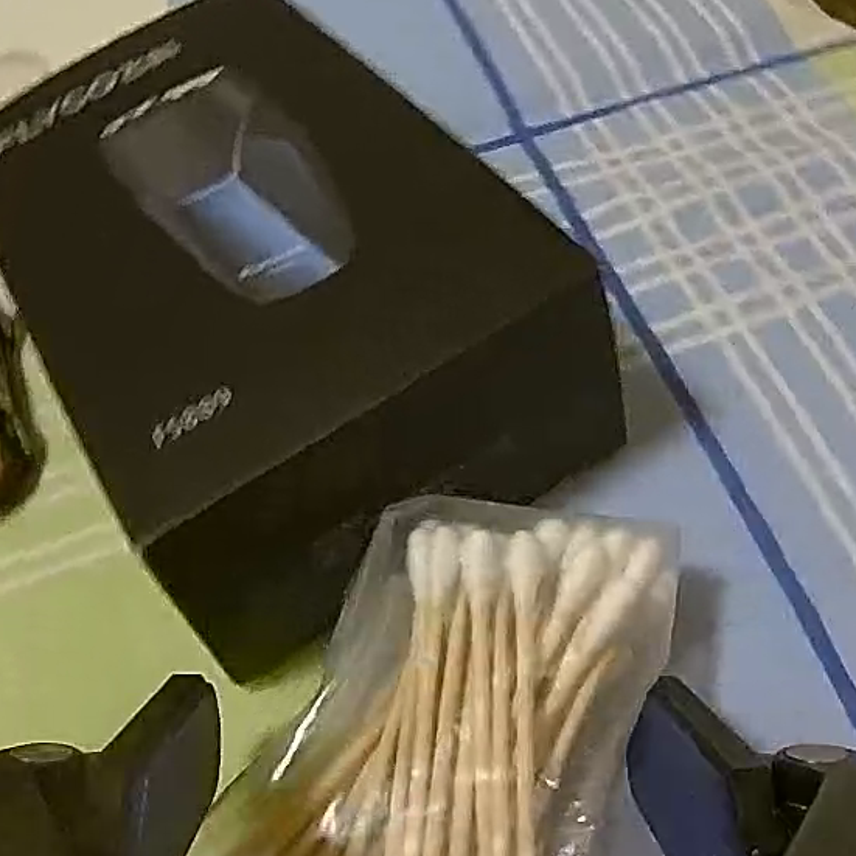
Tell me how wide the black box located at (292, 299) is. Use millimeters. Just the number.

78

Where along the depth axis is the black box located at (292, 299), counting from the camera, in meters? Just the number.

0.18

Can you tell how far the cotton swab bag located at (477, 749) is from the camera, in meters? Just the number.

0.14

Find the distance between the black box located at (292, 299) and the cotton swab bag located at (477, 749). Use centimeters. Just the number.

8

